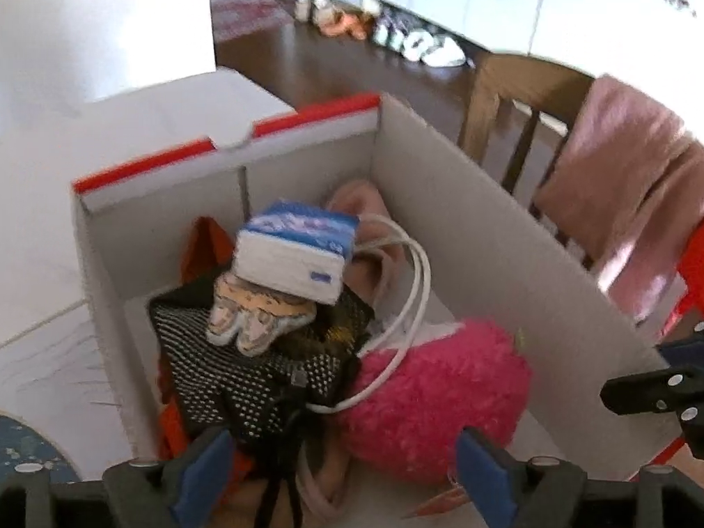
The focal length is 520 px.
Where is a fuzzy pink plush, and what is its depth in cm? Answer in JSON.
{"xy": [452, 382], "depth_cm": 21.8}
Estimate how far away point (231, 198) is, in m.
0.326
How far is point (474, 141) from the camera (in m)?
0.698
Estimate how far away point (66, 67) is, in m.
1.009
